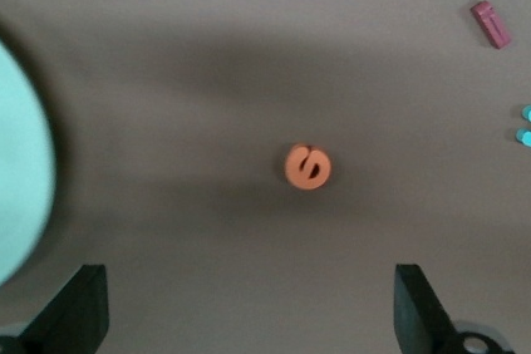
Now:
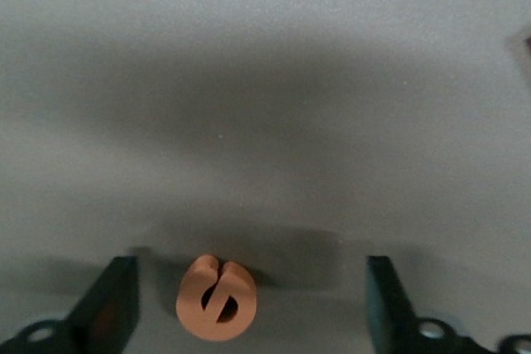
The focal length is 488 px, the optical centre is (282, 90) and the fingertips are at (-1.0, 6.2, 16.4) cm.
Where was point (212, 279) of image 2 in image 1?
[306, 154]
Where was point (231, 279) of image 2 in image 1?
[317, 153]
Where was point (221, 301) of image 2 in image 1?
[311, 166]
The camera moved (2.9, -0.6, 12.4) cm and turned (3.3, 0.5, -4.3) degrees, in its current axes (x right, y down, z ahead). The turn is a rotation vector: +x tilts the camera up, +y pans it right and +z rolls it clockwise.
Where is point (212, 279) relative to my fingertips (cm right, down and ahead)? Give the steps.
Match in image 1: (306, 154)
Lens distortion: small
Without the rotation = (306, 154) rotated by (-3.3, -0.5, 4.3) degrees = (296, 184)
Parallax in y = 184 - 279 = -95 px
Pixels from centre = 184 - 90 = 94 px
Depth = (focal length × move down - pixels from centre × move ahead) / parallax = (488 × (-0.6) - 94 × 12.4) / (-95) = (-292.8 - 1165.6) / (-95) = -1458.4 / (-95) = 15.4 cm
Right of the camera = (x - centre x) × depth / focal length = (212 - 282) × 15.4 / 488 = -2.2 cm
Down from the camera = (y - centre y) × depth / focal length = (279 - 90) × 15.4 / 488 = 6.0 cm
Offset = (right, down, depth) - fingertips = (-2.2, 6.0, 15.4) - (-1.0, 6.2, 16.4) = (-1.2, -0.2, -1.0) cm
Would the fingertips close on that exact spot? yes
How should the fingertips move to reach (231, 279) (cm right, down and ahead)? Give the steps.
Match in image 1: (317, 153)
Lens distortion: small
Without the rotation = (317, 153) rotated by (-3.3, -0.5, 4.3) degrees = (307, 184)
Parallax in y = 184 - 279 = -95 px
Pixels from centre = 184 - 90 = 94 px
Depth = (focal length × move down - pixels from centre × move ahead) / parallax = (488 × (-0.6) - 94 × 12.4) / (-95) = (-292.8 - 1165.6) / (-95) = -1458.4 / (-95) = 15.4 cm
Right of the camera = (x - centre x) × depth / focal length = (231 - 282) × 15.4 / 488 = -1.6 cm
Down from the camera = (y - centre y) × depth / focal length = (279 - 90) × 15.4 / 488 = 6.0 cm
Offset = (right, down, depth) - fingertips = (-1.6, 6.0, 15.4) - (-1.0, 6.2, 16.4) = (-0.6, -0.2, -1.0) cm
Would the fingertips close on that exact spot? yes
